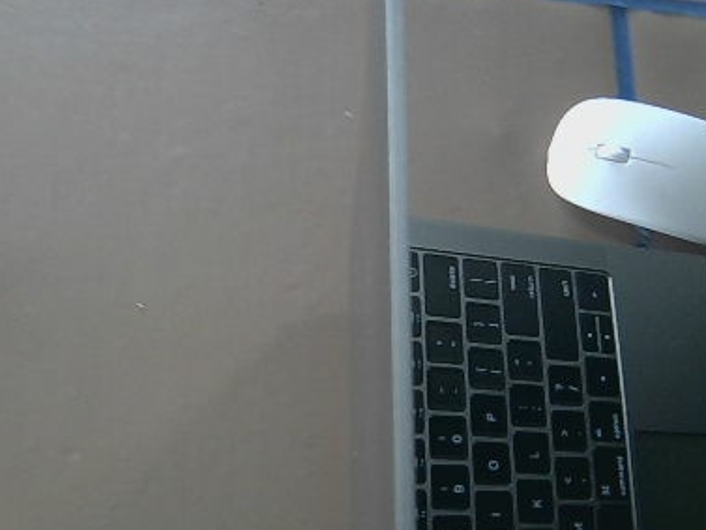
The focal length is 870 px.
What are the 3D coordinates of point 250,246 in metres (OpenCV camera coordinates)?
(-0.048, -0.009, 0.406)

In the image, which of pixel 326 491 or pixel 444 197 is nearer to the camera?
pixel 326 491

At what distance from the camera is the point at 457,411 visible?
14.12 inches

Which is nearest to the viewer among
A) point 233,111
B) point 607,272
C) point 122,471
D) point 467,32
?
point 122,471

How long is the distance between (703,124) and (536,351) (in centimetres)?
15.9

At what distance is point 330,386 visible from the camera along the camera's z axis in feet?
1.276

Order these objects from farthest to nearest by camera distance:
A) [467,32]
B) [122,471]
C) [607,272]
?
[467,32]
[607,272]
[122,471]

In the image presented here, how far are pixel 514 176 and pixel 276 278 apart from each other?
0.131 metres

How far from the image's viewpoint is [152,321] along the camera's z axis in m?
0.388

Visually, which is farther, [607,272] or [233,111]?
[233,111]

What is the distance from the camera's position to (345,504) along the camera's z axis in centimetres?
37.3

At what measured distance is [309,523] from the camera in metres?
0.369

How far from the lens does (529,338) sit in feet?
1.240

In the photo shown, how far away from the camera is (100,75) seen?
422 millimetres

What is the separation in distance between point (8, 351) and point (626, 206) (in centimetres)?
29.5

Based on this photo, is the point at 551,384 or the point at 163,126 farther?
the point at 163,126

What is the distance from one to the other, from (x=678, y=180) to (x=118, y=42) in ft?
0.931

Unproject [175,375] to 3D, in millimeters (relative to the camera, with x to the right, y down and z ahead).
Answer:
(-79, 49, 381)

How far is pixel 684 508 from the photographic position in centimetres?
37.2

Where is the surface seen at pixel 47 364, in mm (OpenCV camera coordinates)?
(-133, 43, 375)

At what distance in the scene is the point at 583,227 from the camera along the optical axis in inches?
17.10

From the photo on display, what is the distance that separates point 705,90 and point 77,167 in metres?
0.325

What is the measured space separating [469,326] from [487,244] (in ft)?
0.136
